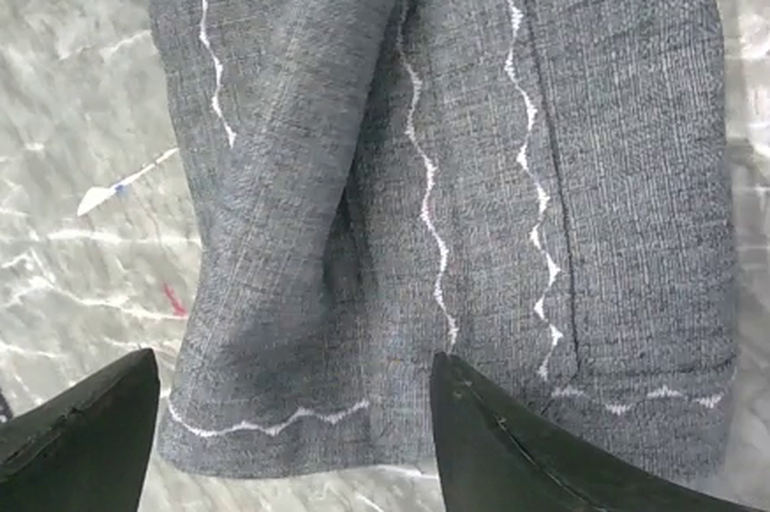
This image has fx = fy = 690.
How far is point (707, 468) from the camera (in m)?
0.166
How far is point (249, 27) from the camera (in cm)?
21.6
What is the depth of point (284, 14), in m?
0.160
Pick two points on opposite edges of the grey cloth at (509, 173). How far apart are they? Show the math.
True size: about 16.3 cm
Edge pixels: (187, 173), (726, 173)
Apparent size = 726 - 187 = 539 px
